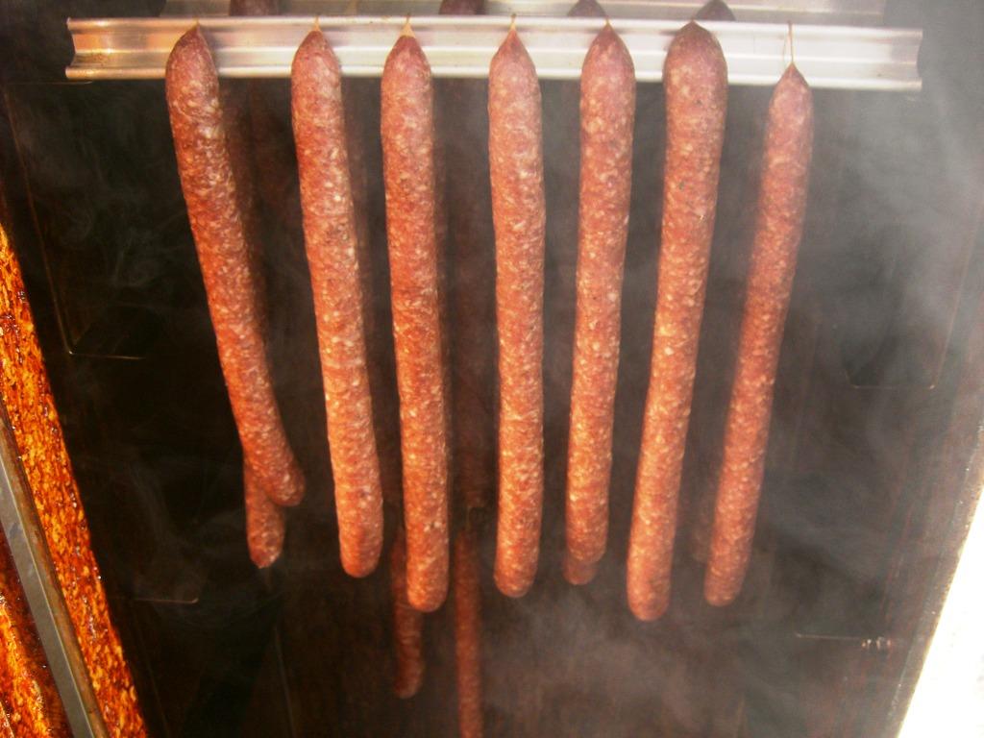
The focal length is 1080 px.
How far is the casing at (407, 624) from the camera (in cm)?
115.8
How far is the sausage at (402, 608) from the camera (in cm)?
115.8
